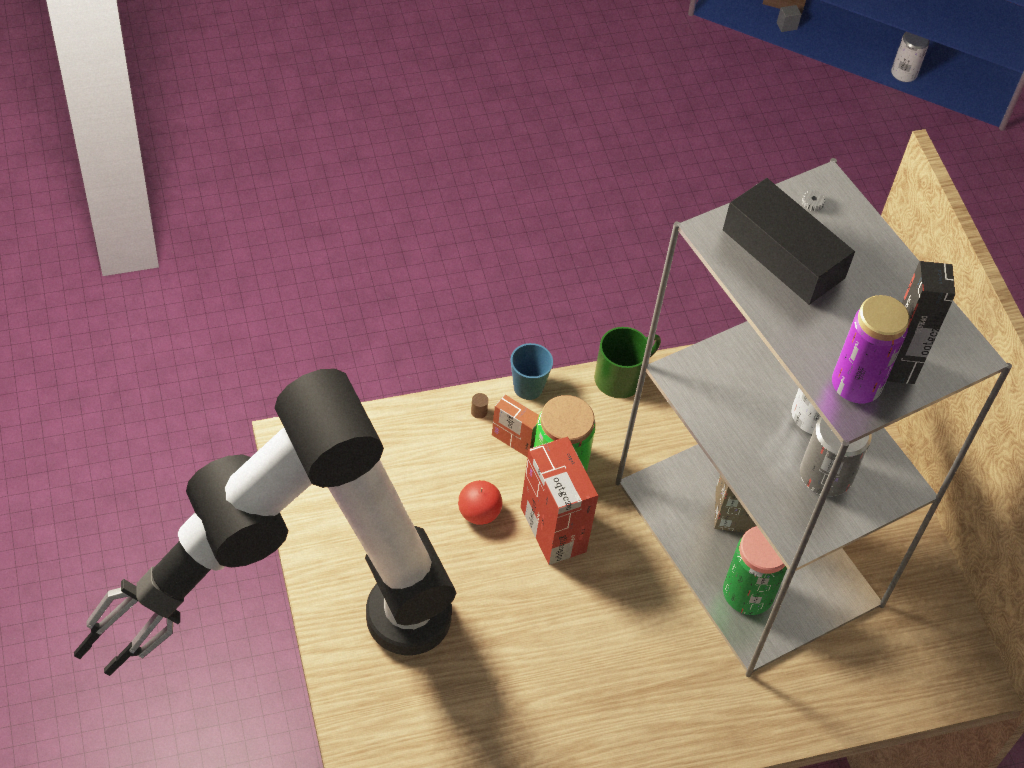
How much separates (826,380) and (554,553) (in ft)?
2.174

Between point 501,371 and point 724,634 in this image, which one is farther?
point 501,371

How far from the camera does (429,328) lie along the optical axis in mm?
3801

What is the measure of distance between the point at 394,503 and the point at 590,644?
493mm

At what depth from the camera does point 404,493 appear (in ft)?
8.777

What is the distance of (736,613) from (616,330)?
49.8 centimetres

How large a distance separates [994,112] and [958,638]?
6.750 ft

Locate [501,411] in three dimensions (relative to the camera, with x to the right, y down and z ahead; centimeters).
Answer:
(-1.6, 4.2, 267.7)

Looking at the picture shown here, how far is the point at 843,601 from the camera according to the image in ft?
8.568

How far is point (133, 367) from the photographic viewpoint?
3689 mm

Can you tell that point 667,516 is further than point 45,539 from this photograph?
No

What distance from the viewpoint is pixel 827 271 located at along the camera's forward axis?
6.876ft

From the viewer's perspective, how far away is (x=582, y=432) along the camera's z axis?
2.603 meters

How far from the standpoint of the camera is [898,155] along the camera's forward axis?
4.190 meters

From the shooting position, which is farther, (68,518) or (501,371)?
(501,371)

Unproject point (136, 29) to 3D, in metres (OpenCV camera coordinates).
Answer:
(-0.921, -0.870, 4.254)

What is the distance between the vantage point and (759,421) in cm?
240.9
